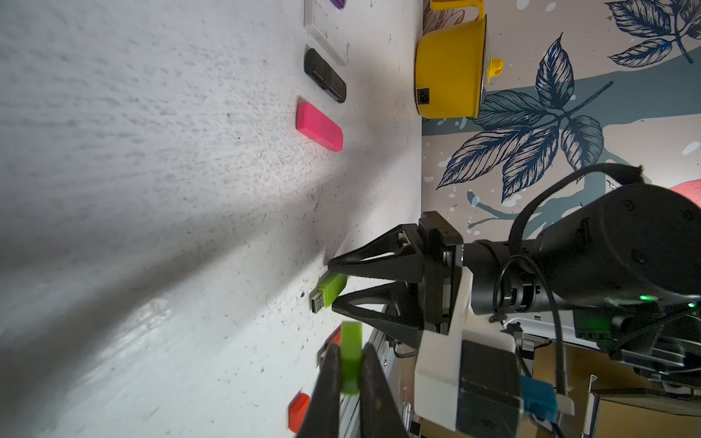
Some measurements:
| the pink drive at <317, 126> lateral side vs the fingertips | left |
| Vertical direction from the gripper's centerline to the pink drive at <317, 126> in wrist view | up |
